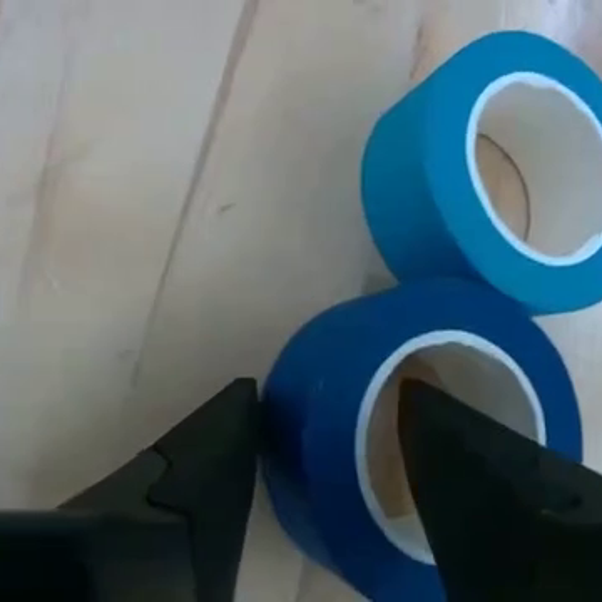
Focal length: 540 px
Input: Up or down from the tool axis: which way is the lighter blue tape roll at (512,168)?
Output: Go up.
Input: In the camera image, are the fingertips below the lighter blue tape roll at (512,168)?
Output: Yes.
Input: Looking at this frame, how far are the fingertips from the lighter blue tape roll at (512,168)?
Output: It's 7.9cm.
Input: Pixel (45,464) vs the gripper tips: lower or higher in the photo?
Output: In the photo, pixel (45,464) appears lower than the gripper tips.
